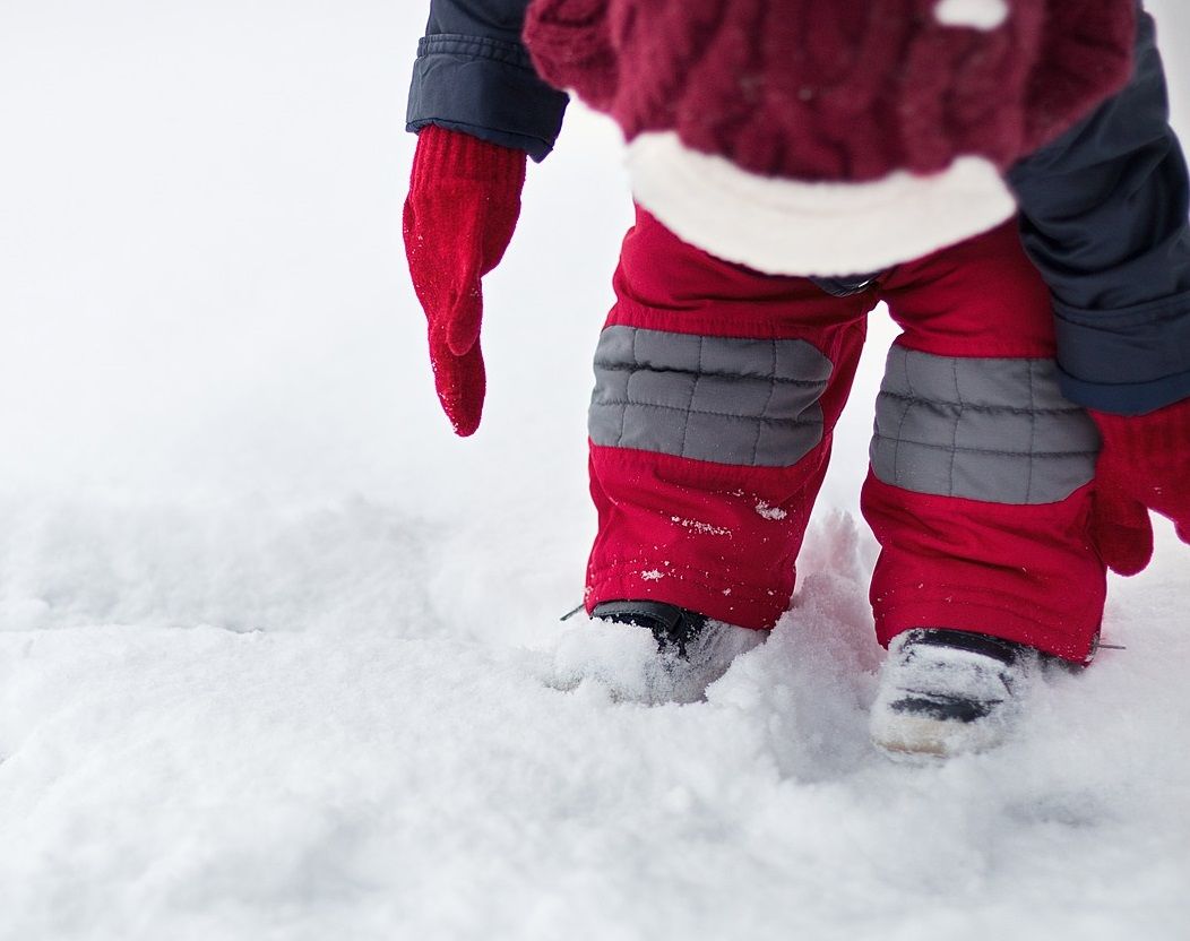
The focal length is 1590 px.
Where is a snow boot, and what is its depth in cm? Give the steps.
Position in the image: (682, 646)
Opposite edges: (592, 611), (730, 665)
Size in pixels = √((730 − 592)² + (665 − 611)²) = 148 px
True size ≈ 8.0 cm
Distance from the camera = focal length × true size / size in pixels = 1590 × 8.0 / 148 = 85.9 cm
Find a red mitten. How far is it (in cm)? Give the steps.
Position in the image: (458, 252)
Opposite edges: (456, 433), (460, 134)
Size in pixels = √((460 − 456)² + (433 − 134)²) = 299 px
True size ≈ 15.7 cm
Distance from the camera = focal length × true size / size in pixels = 1590 × 15.7 / 299 = 83.5 cm
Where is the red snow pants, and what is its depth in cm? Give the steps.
Position in the image: (772, 421)
Opposite edges: (596, 393), (1089, 492)
Size in pixels = √((1089 − 596)² + (492 − 393)²) = 503 px
True size ≈ 27.7 cm
Distance from the camera = focal length × true size / size in pixels = 1590 × 27.7 / 503 = 87.6 cm
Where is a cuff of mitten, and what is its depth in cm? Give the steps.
Position in the image: (467, 161)
Opposite edges: (416, 149), (524, 174)
Size in pixels = √((524 − 416)² + (174 − 149)²) = 111 px
True size ≈ 5.7 cm
Distance from the camera = focal length × true size / size in pixels = 1590 × 5.7 / 111 = 81.6 cm
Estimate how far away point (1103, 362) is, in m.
0.781
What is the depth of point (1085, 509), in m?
0.857
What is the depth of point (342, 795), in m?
0.685
